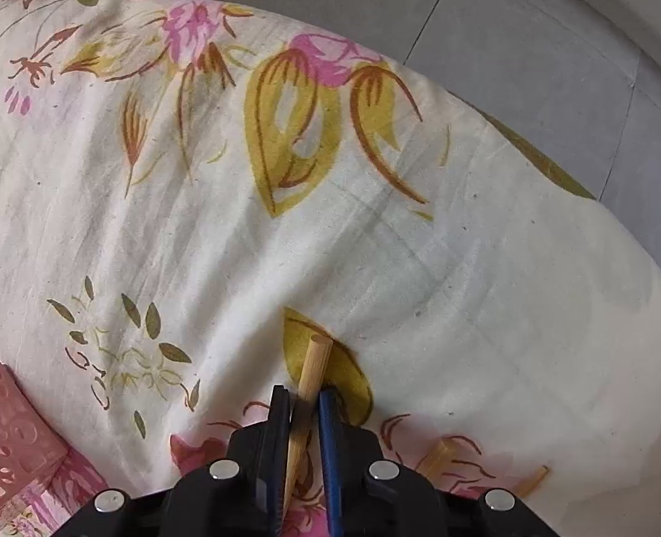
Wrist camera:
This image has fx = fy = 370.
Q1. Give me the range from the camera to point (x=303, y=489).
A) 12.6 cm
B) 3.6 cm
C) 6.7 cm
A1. A)

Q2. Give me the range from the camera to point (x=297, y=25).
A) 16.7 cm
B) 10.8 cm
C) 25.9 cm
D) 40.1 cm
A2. B)

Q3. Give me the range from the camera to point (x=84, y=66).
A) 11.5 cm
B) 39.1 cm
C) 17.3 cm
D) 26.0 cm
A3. A)

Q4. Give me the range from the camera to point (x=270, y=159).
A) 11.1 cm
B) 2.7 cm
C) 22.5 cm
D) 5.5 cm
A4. A)

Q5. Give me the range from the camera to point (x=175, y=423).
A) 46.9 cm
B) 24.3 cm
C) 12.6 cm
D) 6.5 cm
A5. C)

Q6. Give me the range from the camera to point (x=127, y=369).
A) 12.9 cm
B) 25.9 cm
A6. A)

